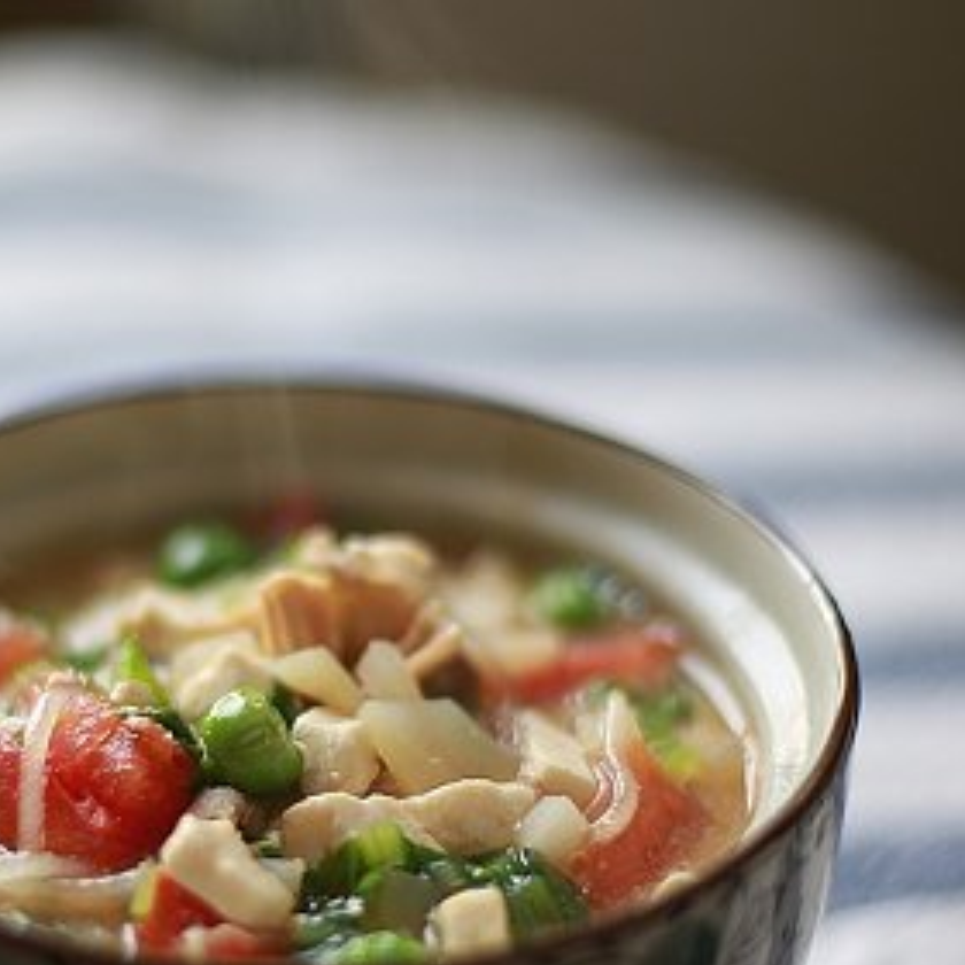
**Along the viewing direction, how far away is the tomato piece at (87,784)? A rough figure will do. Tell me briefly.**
Roughly 15 inches from the viewpoint.

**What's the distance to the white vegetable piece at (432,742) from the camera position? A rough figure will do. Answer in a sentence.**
I'd estimate 15 inches.

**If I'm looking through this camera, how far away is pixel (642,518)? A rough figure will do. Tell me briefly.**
Roughly 17 inches from the viewpoint.

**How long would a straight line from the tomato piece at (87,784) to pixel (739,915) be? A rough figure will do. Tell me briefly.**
Around 3 inches.

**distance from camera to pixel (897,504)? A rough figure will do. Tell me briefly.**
About 22 inches.

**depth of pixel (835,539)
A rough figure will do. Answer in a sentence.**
Pixel (835,539) sits about 22 inches away.

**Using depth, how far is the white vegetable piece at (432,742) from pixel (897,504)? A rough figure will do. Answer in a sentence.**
It's about 8 inches.

